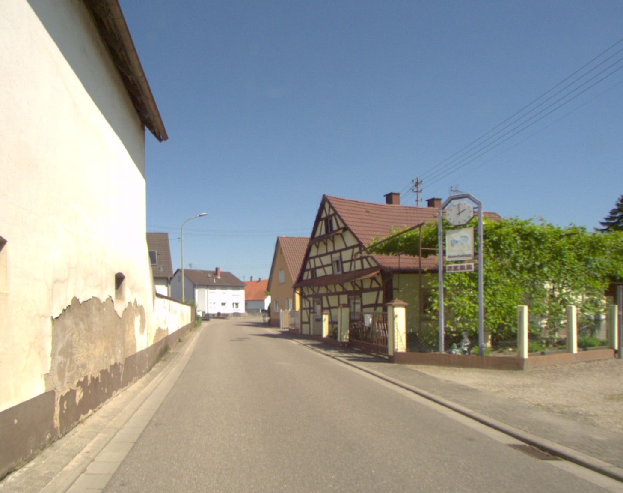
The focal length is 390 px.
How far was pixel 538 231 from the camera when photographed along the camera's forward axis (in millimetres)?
14284

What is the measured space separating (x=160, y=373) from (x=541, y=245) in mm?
12370

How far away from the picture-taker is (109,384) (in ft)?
17.8

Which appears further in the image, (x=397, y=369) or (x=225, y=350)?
(x=225, y=350)

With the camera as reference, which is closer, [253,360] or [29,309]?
[29,309]

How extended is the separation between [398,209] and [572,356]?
42.5 ft

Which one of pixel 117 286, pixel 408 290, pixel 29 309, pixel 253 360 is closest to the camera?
pixel 29 309

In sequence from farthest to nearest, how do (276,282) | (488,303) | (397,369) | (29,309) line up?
(276,282) → (488,303) → (397,369) → (29,309)

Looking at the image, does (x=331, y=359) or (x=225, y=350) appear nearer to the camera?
(x=331, y=359)

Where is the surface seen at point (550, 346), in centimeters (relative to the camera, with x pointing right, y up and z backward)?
(729, -331, -1412)

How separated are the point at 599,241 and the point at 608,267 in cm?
119

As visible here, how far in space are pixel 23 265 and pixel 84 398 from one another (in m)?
2.19

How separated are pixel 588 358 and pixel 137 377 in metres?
11.3

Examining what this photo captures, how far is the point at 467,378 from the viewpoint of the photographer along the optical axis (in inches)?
377

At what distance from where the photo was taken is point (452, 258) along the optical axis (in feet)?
36.8

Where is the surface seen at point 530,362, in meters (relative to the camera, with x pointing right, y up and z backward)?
(4.84, -2.75, -10.06)

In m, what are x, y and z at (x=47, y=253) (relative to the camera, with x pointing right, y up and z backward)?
(-2.85, -0.03, -3.74)

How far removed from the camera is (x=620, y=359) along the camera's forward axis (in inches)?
486

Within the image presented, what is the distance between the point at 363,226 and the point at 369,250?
4734 mm

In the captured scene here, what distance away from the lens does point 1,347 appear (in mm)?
2722

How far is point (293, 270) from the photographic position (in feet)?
109

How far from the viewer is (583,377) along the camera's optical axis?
983 cm

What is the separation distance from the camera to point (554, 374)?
1003 centimetres
